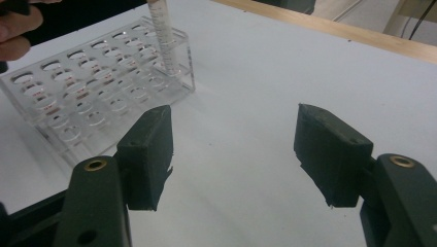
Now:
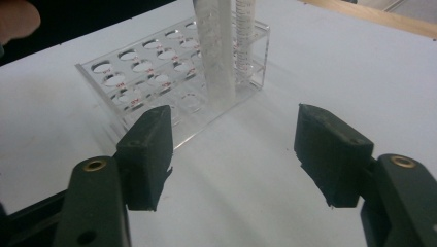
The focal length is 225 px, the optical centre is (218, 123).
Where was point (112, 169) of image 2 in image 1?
on the gripper
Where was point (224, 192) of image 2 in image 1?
hidden
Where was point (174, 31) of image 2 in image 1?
[103, 41]
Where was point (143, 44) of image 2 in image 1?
[68, 55]
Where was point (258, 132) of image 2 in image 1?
[186, 130]
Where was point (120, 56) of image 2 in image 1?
[43, 66]
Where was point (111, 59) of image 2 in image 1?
[34, 70]
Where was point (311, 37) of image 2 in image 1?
[246, 42]
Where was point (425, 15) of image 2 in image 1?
[373, 19]
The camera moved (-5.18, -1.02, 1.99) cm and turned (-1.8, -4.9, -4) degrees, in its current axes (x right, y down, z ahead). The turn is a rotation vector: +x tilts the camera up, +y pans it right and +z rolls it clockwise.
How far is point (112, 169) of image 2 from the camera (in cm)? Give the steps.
Match in image 1: it moves with the camera, so can't triangulate
Depth by eye ≈ 6.7 cm
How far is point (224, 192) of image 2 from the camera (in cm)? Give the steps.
Match in image 1: hidden, so can't triangulate
Depth by eye ≈ 17.9 cm
